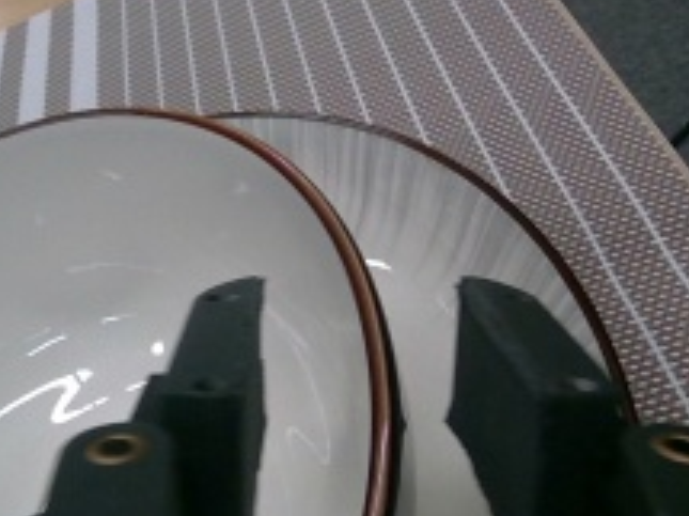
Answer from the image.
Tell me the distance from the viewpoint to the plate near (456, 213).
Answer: 14.6 cm
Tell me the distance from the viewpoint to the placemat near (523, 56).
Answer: 20.8 cm
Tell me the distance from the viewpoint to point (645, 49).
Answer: 110.8 cm
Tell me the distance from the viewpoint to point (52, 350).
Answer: 16.9 cm
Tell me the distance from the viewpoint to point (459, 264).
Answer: 14.8 cm
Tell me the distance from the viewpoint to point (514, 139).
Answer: 19.0 cm
